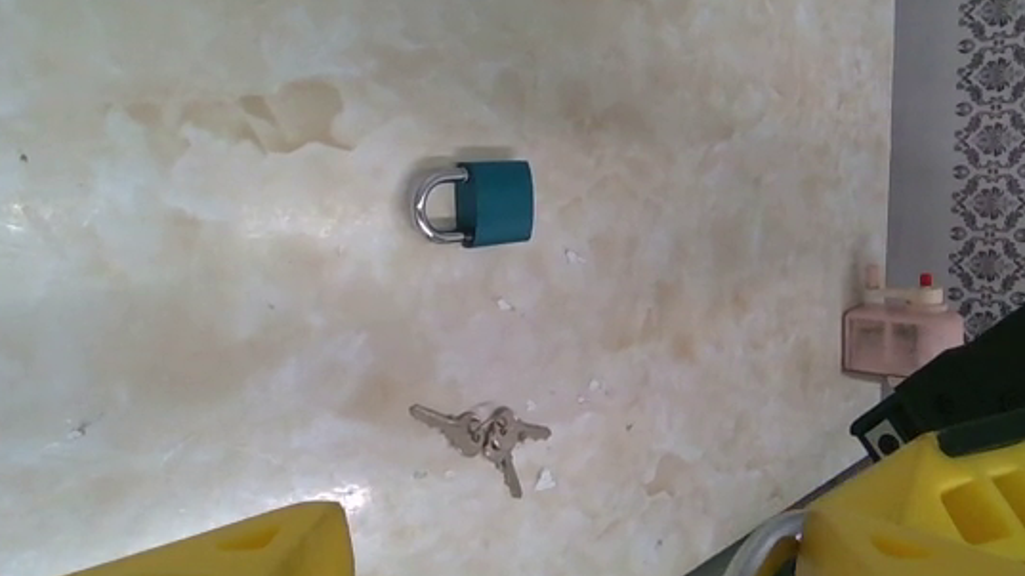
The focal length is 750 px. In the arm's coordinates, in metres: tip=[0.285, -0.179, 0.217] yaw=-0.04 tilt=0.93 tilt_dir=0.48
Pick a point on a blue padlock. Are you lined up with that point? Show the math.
Blue padlock: at (487, 203)
Going straight down, the gripper lands at: (73, 359)
Offset right in the image: about 0.152 m
Offset up in the image: about 0.053 m
Image right, in the arm's axes = (cos(yaw), sin(yaw)) = (cos(-0.04), sin(-0.04)) = (0.999, -0.040)
Image up, in the arm's axes = (-sin(yaw), cos(yaw)) = (0.040, 0.999)
Move = offset right * image right + offset up * image up = 0.152 * (0.999, -0.040) + 0.053 * (0.040, 0.999) = (0.154, 0.047) m
New position = tip + move = (0.285, -0.179) + (0.154, 0.047) = (0.439, -0.132) m
Distance to move = sqrt(0.154^2 + 0.047^2) = 0.161 m
Lined up (within 0.02 m)? 0.161 >= 0.02, so no
